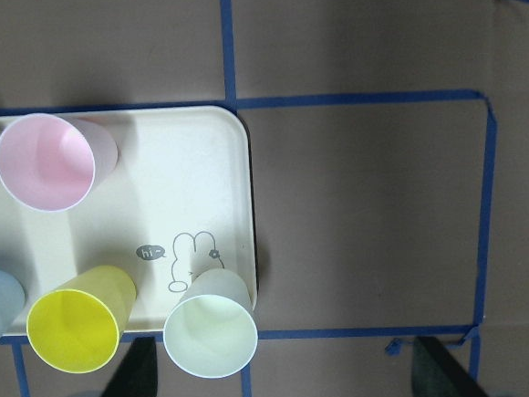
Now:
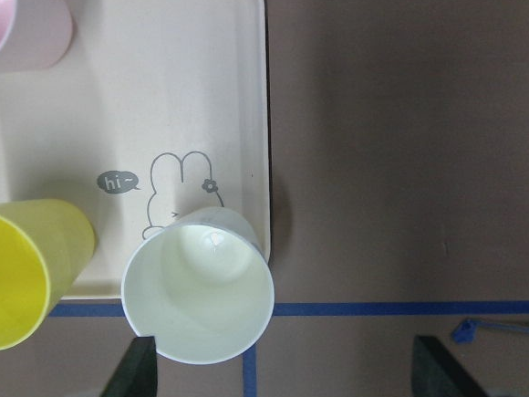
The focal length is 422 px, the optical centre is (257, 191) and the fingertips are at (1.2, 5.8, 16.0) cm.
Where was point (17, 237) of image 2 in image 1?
[95, 303]
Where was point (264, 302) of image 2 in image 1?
[251, 336]
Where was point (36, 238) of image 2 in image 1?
[107, 302]
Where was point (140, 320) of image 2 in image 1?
[174, 351]
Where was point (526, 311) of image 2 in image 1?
[435, 333]
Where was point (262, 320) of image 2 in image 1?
[251, 349]
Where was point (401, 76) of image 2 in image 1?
[343, 180]
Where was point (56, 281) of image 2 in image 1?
[120, 327]
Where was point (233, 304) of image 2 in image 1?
[233, 334]
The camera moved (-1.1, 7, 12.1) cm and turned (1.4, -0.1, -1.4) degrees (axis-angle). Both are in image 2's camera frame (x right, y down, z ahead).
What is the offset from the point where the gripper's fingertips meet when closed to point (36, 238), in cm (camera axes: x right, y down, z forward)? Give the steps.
In image 1: (107, 302)
Lens distortion: small
Corrected for the turn = (107, 302) rotated by (-1.4, 0.1, 1.4) degrees = (104, 309)
Shift in y = 309 - 238 = 71 px
Pixels from centre = 309 - 191 = 118 px
Depth = (focal length * move down - pixels from centre * move ahead) / shift = (422 * 7 - 118 * 12.1) / 71 = (2954 - 1427.8) / 71 = 1526.2 / 71 = 21.5 cm
Right of the camera = (x - centre x) * depth / focal length = (36 - 257) * 21.5 / 422 = -11.3 cm
Down from the camera = (y - centre y) * depth / focal length = (238 - 191) * 21.5 / 422 = 2.4 cm
From the fingertips = (right, down, depth) - fingertips = (-11.3, 2.4, 21.5) - (1.2, 5.8, 16.0) = (-12.5, -3.4, 5.5) cm
Would the fingertips close on that exact spot? no
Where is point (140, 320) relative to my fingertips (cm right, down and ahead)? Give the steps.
In image 1: (174, 351)
Lens distortion: small
Corrected for the turn = (174, 351) rotated by (-1.4, 0.1, 1.4) degrees = (170, 361)
Shift in y = 361 - 320 = 41 px
Pixels from centre = 361 - 191 = 170 px
Depth = (focal length * move down - pixels from centre * move ahead) / shift = (422 * 7 - 170 * 12.1) / 41 = (2954 - 2057) / 41 = 897 / 41 = 21.9 cm
Right of the camera = (x - centre x) * depth / focal length = (140 - 257) * 21.9 / 422 = -6.1 cm
Down from the camera = (y - centre y) * depth / focal length = (320 - 191) * 21.9 / 422 = 6.7 cm
From the fingertips = (right, down, depth) - fingertips = (-6.1, 6.7, 21.9) - (1.2, 5.8, 16.0) = (-7.3, 0.9, 5.9) cm
Would the fingertips close on that exact spot? no
